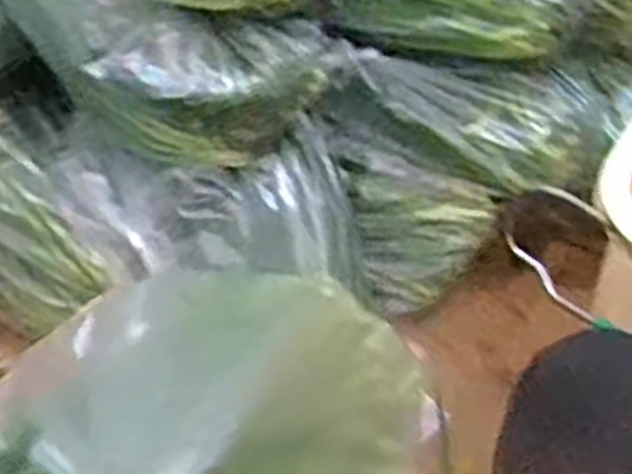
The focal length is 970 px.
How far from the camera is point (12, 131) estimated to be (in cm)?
104.7

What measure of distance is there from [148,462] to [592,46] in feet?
2.607

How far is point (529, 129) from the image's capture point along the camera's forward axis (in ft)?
3.319

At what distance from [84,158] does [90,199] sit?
0.271 feet

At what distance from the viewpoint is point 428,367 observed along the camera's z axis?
1.050 metres

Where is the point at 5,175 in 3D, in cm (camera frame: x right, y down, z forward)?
(-31.1, -6.3, 102.0)

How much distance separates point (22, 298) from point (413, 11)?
1.638 feet

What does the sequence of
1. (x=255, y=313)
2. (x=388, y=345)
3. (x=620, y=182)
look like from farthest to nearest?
(x=620, y=182), (x=388, y=345), (x=255, y=313)

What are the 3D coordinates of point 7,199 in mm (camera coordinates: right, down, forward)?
(-296, -38, 979)

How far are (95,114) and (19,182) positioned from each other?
0.333 feet

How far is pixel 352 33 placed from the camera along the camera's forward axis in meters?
1.016

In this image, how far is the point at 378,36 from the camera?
101.6cm

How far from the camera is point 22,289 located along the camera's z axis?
1029 mm

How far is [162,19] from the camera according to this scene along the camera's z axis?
934 mm

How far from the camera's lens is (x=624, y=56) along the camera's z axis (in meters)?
1.158

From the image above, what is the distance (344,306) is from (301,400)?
72 mm

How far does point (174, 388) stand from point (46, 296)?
547 mm

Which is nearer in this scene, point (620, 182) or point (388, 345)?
point (388, 345)

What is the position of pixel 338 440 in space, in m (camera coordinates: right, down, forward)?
(0.015, 0.121, 0.582)

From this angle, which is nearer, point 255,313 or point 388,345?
point 255,313

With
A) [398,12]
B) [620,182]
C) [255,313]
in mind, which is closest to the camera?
[255,313]

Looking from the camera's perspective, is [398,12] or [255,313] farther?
[398,12]

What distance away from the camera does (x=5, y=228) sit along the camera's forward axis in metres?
1.019
